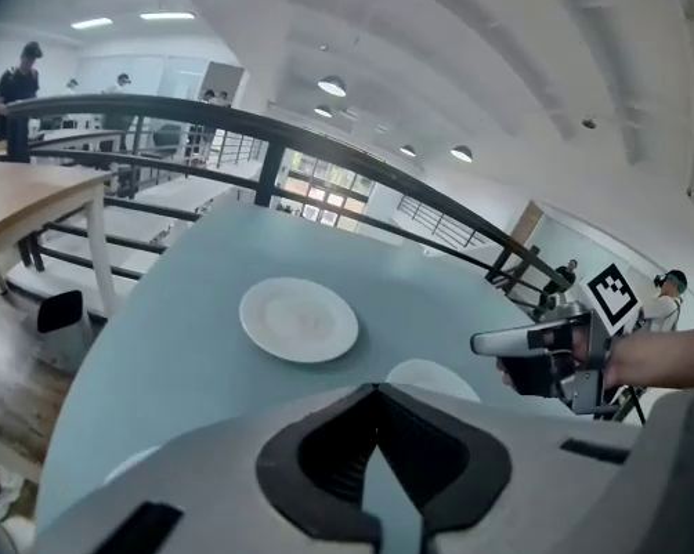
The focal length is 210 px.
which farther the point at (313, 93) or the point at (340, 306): the point at (313, 93)
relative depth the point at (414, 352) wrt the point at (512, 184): -3.63 meters
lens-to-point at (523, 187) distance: 3.66 meters
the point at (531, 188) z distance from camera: 3.47 meters
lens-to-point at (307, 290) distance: 0.32 meters
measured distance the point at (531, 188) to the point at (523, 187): 0.22 meters
